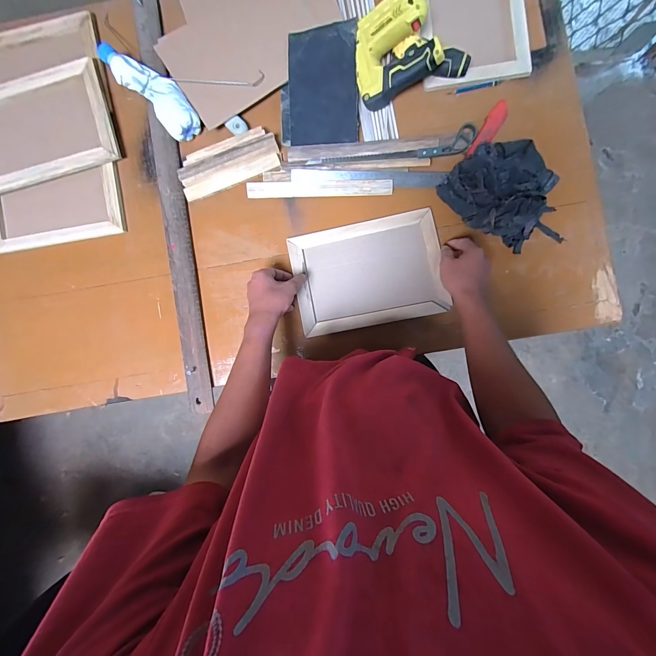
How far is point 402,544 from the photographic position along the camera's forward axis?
21.2 cm

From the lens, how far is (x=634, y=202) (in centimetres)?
135.2

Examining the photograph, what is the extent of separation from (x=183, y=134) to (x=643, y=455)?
200.5 centimetres

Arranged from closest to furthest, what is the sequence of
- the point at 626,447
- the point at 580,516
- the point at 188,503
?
1. the point at 580,516
2. the point at 188,503
3. the point at 626,447

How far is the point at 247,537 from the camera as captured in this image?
0.22 m

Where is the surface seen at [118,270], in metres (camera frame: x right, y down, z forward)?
(-0.442, -0.122, 0.663)

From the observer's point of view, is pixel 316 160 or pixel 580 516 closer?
pixel 580 516

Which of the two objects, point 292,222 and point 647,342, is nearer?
point 292,222

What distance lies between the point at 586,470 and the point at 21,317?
99.2 centimetres

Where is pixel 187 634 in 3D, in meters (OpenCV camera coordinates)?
(-0.076, 0.164, 0.169)

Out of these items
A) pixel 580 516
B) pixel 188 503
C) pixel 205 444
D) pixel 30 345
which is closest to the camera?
pixel 580 516

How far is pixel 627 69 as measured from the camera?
1.33 metres

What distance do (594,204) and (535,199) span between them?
15.4cm

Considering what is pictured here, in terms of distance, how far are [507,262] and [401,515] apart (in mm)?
567

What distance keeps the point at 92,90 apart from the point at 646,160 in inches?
76.87

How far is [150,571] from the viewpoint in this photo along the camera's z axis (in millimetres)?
238

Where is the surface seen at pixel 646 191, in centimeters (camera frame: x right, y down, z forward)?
(135.8, -58.1, 134.0)

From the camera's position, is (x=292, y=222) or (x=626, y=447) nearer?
(x=292, y=222)

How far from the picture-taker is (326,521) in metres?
0.22

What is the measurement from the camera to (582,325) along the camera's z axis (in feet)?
2.03

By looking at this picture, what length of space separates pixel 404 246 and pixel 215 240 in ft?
1.28

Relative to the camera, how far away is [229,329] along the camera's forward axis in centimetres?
66.3

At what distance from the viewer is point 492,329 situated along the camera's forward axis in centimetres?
47.6
